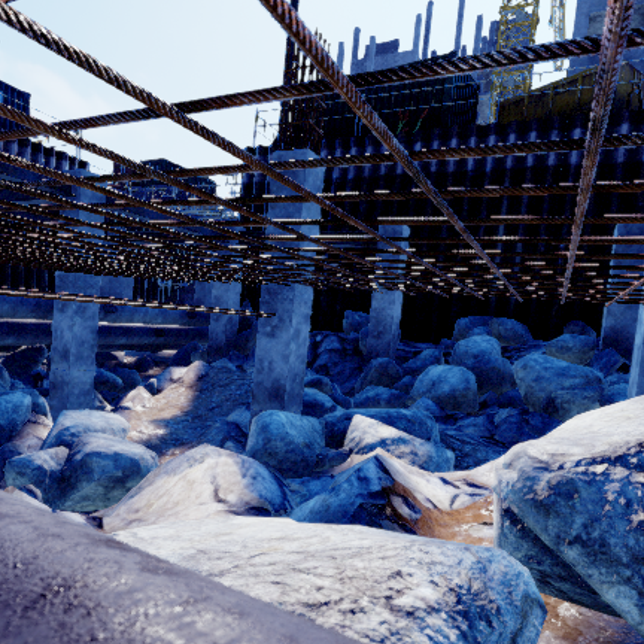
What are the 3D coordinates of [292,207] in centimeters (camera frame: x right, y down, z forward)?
(-45, -169, 729)

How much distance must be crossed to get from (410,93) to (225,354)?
10019mm

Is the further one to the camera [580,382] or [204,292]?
[204,292]

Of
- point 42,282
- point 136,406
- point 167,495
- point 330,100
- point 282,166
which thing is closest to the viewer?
point 282,166

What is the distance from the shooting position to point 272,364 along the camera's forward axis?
7.35m

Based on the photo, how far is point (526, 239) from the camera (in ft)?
8.32

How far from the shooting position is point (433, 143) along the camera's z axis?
14.0 metres

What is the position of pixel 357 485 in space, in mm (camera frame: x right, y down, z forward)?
(206, 982, 2800)

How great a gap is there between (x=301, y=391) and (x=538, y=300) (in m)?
7.92

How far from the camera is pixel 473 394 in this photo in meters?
8.60

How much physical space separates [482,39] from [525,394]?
60.8 meters

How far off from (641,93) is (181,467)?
15412mm

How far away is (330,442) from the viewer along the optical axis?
581 cm

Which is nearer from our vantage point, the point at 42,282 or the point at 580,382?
the point at 580,382

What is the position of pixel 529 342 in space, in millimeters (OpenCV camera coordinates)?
(5107, 540, 11920)

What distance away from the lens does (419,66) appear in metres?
0.98

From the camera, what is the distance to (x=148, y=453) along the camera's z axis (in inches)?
215

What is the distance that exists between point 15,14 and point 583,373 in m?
8.25

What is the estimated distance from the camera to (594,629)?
5.86ft

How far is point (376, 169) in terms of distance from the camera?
1484 cm

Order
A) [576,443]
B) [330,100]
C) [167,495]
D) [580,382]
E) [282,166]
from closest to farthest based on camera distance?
[282,166] → [576,443] → [167,495] → [580,382] → [330,100]

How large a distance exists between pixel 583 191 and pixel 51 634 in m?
1.63
